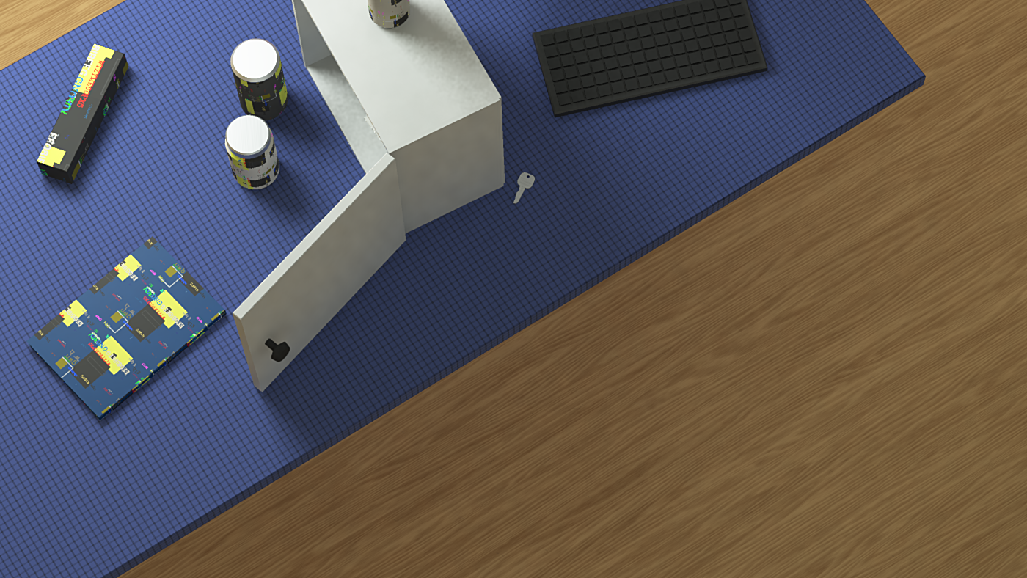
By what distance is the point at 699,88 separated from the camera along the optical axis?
11.757ft

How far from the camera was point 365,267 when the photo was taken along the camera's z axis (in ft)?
11.274

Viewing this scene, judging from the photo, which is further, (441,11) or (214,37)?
(214,37)

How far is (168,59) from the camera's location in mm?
3614

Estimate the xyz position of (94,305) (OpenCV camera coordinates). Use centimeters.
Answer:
(-55.4, 2.2, 345.9)

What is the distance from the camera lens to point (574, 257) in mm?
3488

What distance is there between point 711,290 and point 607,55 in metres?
0.721

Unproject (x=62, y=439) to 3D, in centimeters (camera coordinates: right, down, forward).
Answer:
(-58.6, 19.5, 339.9)

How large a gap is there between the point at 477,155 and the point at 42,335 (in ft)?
2.038

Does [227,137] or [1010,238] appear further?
[1010,238]

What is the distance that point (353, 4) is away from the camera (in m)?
3.354

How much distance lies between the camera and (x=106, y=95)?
11.671ft

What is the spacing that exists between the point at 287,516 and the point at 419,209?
2.599ft

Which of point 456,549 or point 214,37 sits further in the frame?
point 456,549

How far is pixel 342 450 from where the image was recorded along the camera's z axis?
410.6 cm

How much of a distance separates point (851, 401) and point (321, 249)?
3.875ft

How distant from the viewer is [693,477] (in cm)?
407.9
